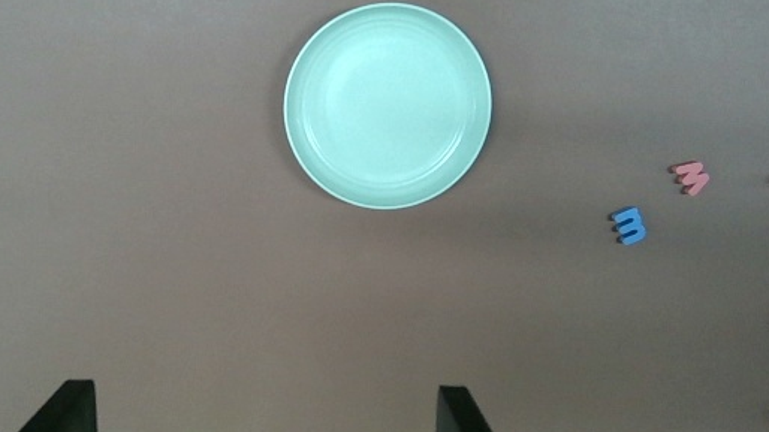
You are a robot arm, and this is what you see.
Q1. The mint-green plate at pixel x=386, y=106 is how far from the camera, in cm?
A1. 58.2 centimeters

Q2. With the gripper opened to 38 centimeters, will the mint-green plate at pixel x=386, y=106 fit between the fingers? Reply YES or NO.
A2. YES

